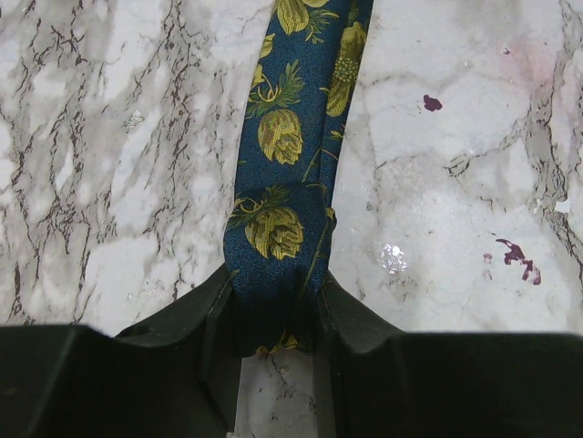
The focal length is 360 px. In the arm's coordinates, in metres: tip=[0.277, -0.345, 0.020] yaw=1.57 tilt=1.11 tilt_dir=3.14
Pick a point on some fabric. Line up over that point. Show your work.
Fabric: pixel (278, 234)
Spot straight below the gripper: (278, 268)
Error right in the image ≈ 0.001 m
Error up in the image ≈ 0.007 m
Image right, in the arm's axes = (cos(yaw), sin(yaw)) = (cos(1.57), sin(1.57)) = (0.001, 1.000)
Image up, in the arm's axes = (-sin(yaw), cos(yaw)) = (-1.000, 0.001)
Move = error right * image right + error up * image up = 0.001 * (0.001, 1.000) + 0.007 * (-1.000, 0.001) = (-0.007, 0.001) m
Goal = tip + move = (0.277, -0.345) + (-0.007, 0.001) = (0.270, -0.344) m
Distance to move = sqrt((-0.007)^2 + 0.001^2) = 0.007 m
Already lined up (within 0.02 m)? 0.007 < 0.02, so yes
